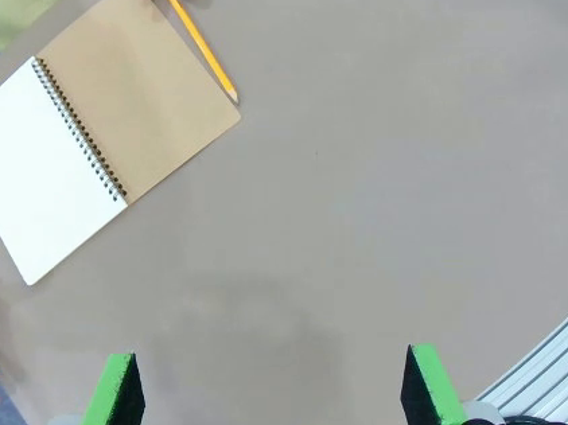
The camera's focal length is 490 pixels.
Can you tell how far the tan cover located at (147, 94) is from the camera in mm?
457 mm.
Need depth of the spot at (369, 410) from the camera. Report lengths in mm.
Close to 424 mm.
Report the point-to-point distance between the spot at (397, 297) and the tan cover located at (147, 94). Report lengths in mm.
They're about 307 mm apart.
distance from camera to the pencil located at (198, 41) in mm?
Roughly 445 mm from the viewpoint.
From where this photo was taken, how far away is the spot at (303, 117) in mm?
Somewhere near 444 mm.
